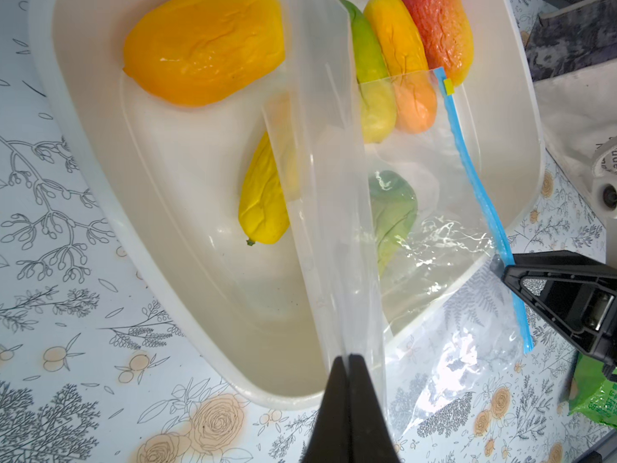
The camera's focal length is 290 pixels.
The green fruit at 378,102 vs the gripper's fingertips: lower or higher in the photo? Higher
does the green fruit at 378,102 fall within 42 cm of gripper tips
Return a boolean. True
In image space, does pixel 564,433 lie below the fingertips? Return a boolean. True
